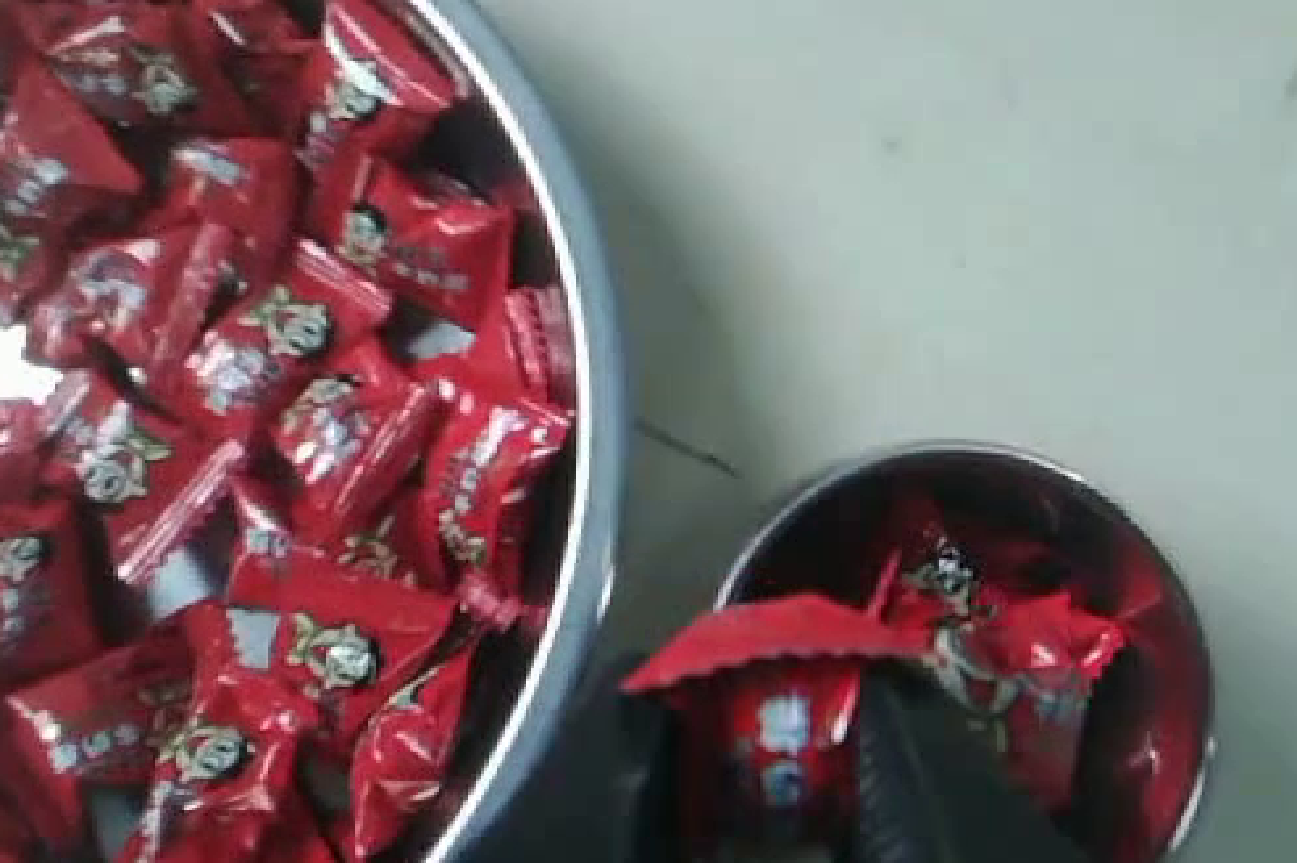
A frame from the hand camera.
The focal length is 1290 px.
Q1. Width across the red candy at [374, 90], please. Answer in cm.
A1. 2.4 centimeters

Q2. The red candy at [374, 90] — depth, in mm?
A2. 233 millimeters

